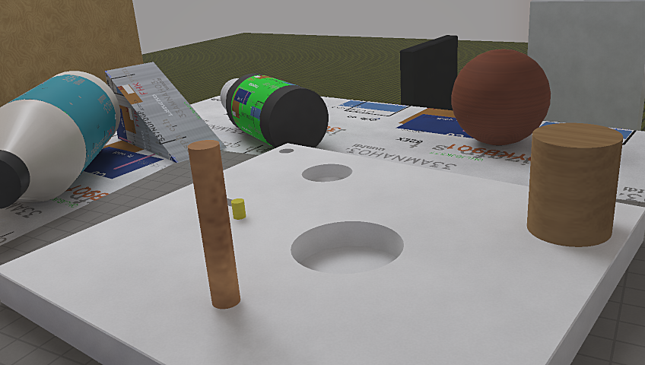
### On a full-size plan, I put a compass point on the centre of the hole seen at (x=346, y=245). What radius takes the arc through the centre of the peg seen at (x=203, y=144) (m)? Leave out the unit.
0.061

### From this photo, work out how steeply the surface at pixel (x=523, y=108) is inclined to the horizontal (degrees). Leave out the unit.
90

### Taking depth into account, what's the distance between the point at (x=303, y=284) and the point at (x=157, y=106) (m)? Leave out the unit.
0.287

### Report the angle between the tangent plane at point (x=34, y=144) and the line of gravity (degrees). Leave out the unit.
32

